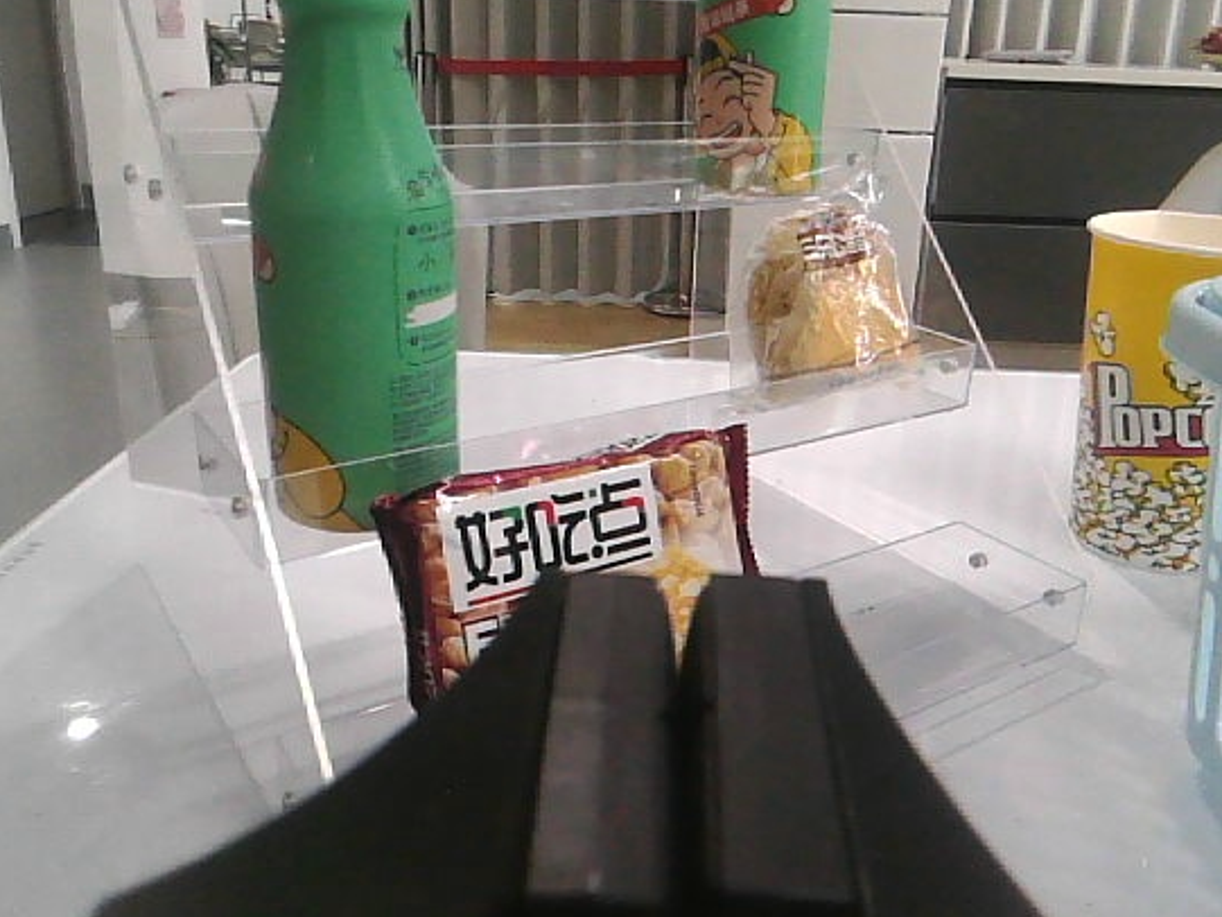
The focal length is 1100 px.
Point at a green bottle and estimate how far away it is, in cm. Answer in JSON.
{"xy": [358, 249], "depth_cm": 35.2}
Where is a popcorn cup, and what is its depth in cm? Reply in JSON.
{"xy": [1180, 394], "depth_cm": 57.0}
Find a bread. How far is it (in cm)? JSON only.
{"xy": [823, 294], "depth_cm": 50.7}
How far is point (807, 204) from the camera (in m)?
0.544
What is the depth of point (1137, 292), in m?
0.566
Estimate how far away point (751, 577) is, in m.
0.113
